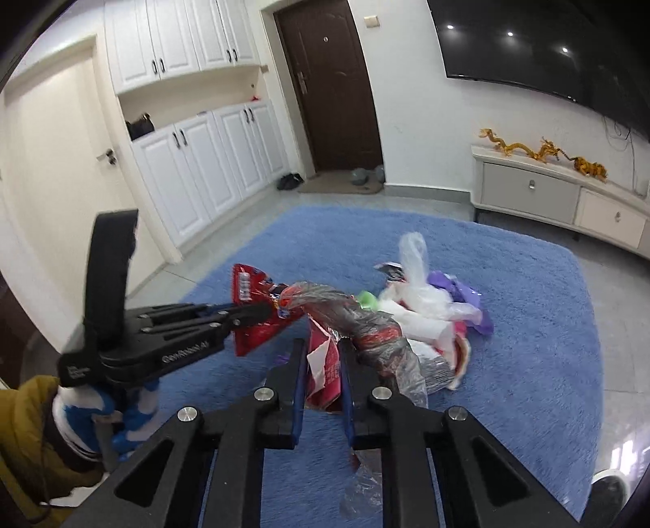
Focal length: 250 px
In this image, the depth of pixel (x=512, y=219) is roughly 107.7 cm.
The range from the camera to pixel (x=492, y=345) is 18.7 cm.
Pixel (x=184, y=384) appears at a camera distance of 22.9 cm.
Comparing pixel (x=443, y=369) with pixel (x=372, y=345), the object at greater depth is pixel (x=443, y=369).
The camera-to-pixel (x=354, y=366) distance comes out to 9.5 cm.
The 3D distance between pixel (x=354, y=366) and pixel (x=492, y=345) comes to 17.5 cm.
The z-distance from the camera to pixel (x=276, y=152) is 208.7 cm.
